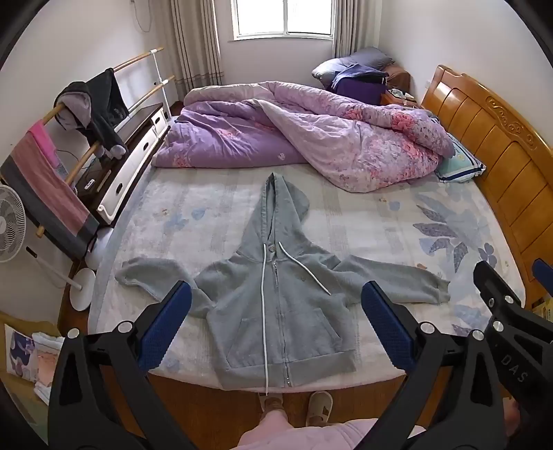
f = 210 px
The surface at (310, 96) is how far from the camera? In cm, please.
Depth: 112 cm.
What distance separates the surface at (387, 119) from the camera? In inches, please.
Approximately 34 in.
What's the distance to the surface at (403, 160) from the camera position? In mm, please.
Estimated at 814 mm.
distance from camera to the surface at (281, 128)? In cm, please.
About 94 cm from the camera.
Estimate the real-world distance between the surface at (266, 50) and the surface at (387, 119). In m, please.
Estimated: 2.57 m.
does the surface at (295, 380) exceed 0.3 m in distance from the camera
yes
